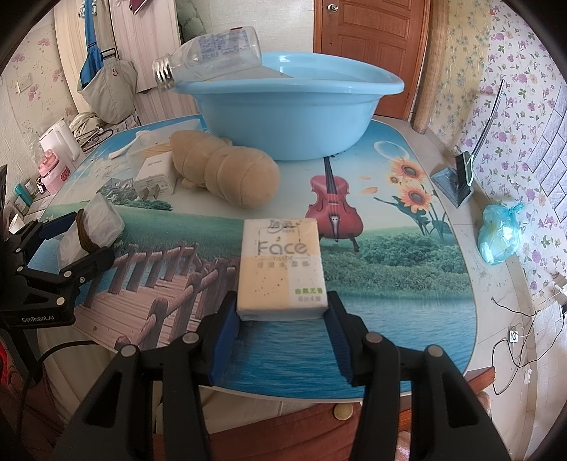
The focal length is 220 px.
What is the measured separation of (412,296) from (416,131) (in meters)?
1.818

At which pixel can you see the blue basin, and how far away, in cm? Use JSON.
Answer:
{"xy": [290, 117], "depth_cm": 14.5}

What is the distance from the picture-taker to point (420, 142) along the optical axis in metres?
1.241

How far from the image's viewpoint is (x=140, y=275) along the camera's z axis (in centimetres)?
13.5

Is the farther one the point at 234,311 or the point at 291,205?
the point at 291,205

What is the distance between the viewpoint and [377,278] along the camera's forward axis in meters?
0.132

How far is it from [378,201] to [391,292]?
0.275 ft

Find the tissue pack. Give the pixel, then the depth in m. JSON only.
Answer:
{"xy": [281, 270], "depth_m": 0.113}

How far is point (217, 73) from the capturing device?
0.121m

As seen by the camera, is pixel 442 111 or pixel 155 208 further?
pixel 442 111

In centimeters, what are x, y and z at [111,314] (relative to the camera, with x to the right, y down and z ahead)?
(-12.3, 5.4, 11.6)

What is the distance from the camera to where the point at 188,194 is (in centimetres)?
18.2

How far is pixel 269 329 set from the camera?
0.116 metres

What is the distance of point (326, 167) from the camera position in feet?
0.658

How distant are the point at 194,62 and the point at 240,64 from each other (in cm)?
3.5

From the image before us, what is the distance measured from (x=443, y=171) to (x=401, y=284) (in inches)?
51.30

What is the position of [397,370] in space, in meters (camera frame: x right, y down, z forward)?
(0.039, 0.043, 0.055)

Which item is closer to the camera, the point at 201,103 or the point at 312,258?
the point at 312,258

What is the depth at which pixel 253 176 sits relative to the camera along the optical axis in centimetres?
13.5
